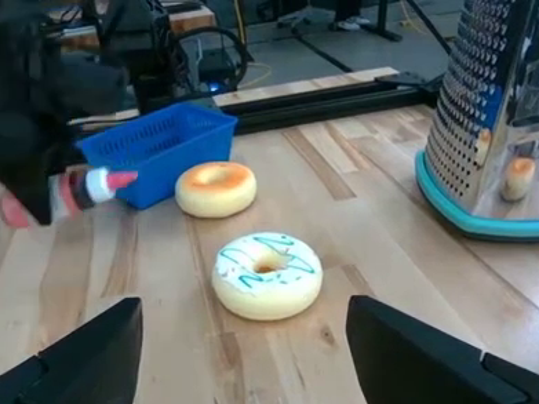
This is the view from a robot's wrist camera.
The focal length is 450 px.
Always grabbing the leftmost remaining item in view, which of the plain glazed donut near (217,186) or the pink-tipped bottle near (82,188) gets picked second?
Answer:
the plain glazed donut
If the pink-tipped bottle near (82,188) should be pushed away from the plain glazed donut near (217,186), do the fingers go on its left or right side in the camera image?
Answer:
right
